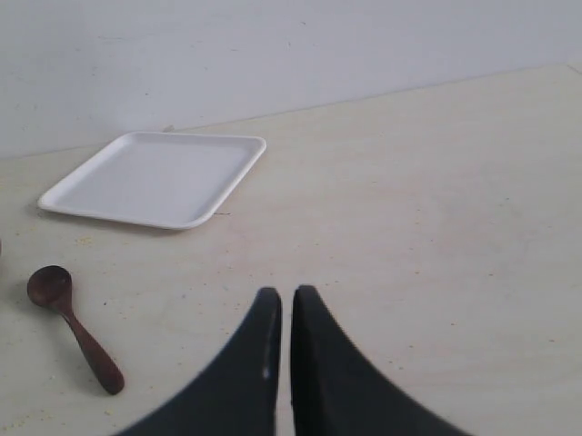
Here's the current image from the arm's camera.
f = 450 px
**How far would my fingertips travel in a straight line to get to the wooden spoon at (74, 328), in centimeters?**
33.5cm

